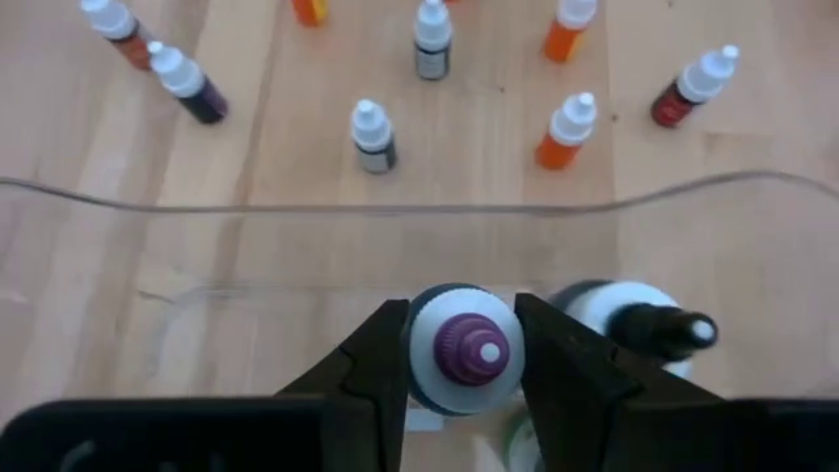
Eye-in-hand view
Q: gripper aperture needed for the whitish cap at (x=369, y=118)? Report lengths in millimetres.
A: Close to 17 millimetres.
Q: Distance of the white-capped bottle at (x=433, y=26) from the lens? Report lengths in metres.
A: Roughly 0.197 metres.
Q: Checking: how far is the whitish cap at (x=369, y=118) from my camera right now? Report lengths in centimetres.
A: Somewhere near 17.9 centimetres.
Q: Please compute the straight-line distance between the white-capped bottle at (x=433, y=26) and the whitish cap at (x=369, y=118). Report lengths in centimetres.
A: Estimated: 5.9 centimetres.
